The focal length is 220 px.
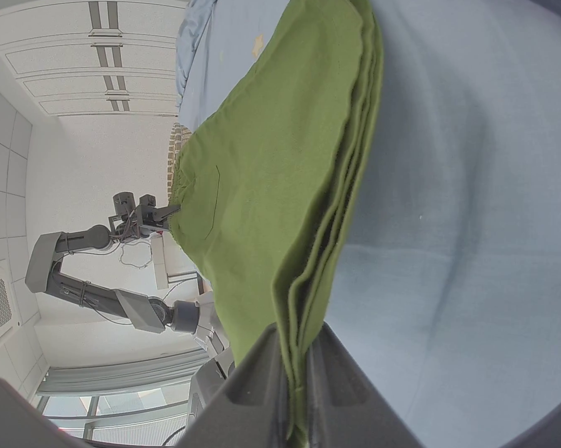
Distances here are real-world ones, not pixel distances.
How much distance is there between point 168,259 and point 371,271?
373.4 centimetres

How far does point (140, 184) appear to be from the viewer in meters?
2.634

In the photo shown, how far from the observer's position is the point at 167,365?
3.203 metres

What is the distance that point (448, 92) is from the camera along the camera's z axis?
0.247 ft

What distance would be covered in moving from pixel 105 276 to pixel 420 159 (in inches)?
153.82

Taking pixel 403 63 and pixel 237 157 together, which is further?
pixel 237 157

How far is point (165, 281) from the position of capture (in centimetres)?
320.6

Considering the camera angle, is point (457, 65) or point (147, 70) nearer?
point (457, 65)

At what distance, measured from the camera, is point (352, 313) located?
147 millimetres

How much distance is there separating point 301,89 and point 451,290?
15.7 centimetres

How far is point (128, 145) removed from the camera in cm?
228.2

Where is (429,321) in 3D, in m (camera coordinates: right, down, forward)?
(0.080, 0.054, 0.096)

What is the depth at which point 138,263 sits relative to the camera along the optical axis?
118.60 inches

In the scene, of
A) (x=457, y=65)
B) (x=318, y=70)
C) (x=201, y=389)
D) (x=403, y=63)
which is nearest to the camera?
(x=457, y=65)

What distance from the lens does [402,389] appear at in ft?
0.355

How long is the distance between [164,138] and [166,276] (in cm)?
210.5

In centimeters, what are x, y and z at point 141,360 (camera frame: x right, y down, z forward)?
(-250.1, 245.0, 312.1)

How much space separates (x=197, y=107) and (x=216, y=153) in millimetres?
454

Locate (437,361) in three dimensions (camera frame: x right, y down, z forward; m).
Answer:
(0.085, 0.077, 0.090)

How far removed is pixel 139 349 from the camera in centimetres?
310.4

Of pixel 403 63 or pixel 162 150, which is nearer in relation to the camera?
pixel 403 63

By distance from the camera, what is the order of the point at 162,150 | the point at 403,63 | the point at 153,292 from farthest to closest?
the point at 153,292
the point at 162,150
the point at 403,63

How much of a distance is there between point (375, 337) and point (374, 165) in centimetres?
11.3
